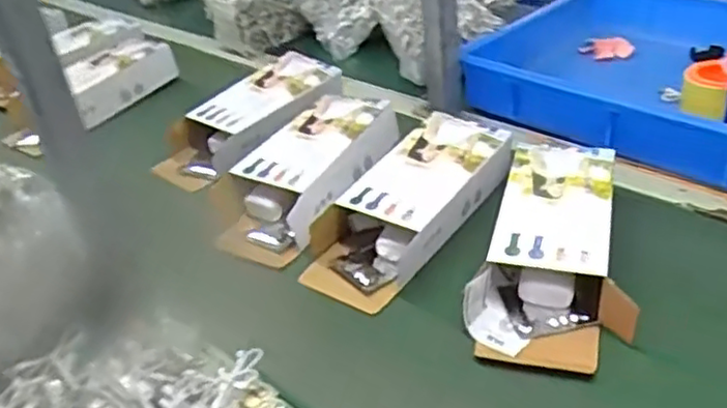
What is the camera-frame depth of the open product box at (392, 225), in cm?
68.8
